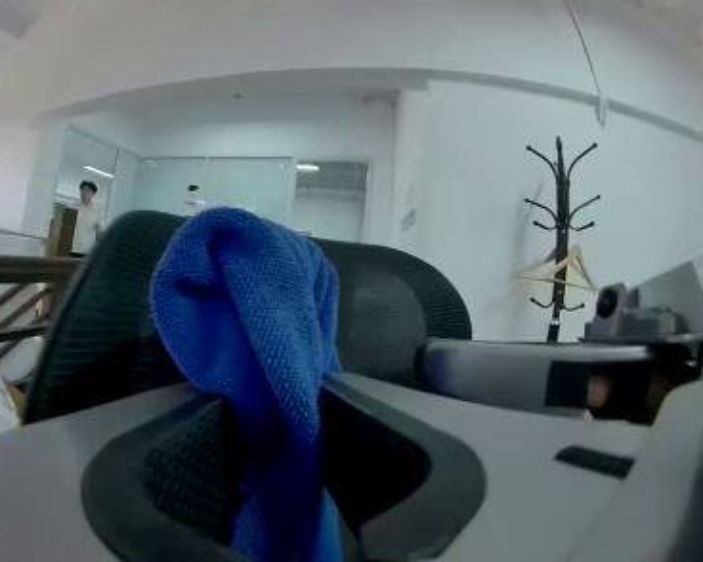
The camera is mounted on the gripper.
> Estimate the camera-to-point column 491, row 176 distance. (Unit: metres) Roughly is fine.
1.4 m.
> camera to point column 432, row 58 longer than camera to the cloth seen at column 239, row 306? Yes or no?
Yes.
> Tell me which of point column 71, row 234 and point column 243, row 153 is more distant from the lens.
Point column 243, row 153.
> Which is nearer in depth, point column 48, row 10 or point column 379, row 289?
Point column 379, row 289.
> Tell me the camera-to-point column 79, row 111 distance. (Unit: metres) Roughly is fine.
1.5 m.
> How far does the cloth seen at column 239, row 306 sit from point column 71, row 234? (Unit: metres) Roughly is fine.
2.6 m.
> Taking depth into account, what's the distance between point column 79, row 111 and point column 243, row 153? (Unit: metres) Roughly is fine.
2.0 m.
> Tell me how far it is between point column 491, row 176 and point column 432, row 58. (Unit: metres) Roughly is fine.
0.7 m.
